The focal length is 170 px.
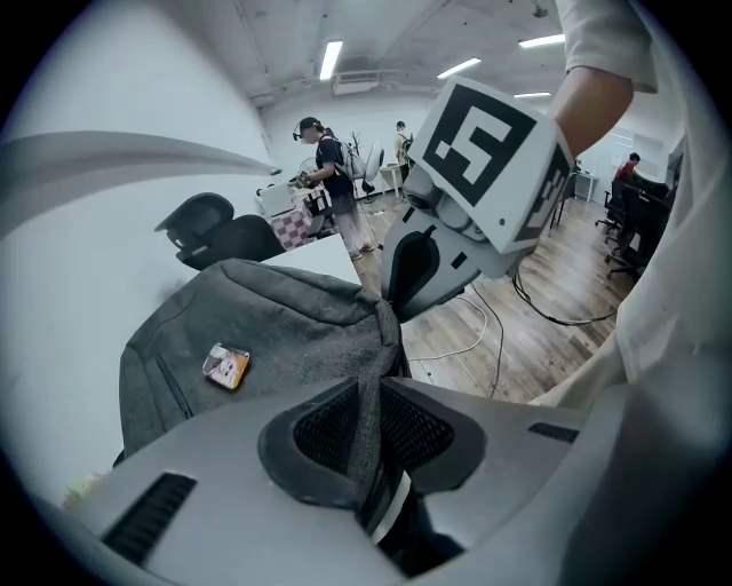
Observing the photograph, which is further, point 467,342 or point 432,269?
point 467,342

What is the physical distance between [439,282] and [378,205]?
3948mm

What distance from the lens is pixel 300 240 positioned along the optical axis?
1.558m

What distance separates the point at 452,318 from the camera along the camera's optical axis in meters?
1.063

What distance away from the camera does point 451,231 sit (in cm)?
11.8

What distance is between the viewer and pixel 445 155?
0.262 feet

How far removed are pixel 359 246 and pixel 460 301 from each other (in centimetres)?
123.5

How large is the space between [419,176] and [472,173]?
0.043m

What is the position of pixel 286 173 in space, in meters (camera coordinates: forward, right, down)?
(3.279, -1.819, -2.736)

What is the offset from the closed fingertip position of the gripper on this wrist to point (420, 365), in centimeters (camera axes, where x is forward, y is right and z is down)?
(77.7, 29.0, 34.9)

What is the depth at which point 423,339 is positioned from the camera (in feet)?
3.293

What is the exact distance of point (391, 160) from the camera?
12.746 ft

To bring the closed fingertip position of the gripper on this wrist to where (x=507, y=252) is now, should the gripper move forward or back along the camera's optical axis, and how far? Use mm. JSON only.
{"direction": "back", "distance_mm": 37}

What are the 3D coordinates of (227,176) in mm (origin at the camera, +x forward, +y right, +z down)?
(1215, -1352, -1131)

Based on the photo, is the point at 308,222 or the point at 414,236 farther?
the point at 308,222

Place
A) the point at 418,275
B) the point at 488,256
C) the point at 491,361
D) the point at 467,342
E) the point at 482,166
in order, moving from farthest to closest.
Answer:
the point at 467,342 > the point at 491,361 > the point at 418,275 > the point at 488,256 > the point at 482,166

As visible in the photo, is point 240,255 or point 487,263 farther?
point 240,255

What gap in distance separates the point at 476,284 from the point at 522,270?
518mm

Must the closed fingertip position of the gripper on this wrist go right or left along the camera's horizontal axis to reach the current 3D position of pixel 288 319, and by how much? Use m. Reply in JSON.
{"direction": "left", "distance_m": 0.094}

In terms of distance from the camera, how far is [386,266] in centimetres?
17.3

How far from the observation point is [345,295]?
186 mm

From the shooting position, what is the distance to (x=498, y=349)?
821 millimetres

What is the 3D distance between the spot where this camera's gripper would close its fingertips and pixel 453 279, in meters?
0.087

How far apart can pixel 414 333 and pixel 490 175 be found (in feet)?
3.491

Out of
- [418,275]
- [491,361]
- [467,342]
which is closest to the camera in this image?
[418,275]

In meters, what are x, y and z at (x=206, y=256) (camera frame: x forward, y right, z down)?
(0.503, -0.598, -0.135)

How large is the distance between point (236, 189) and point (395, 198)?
336.3 cm
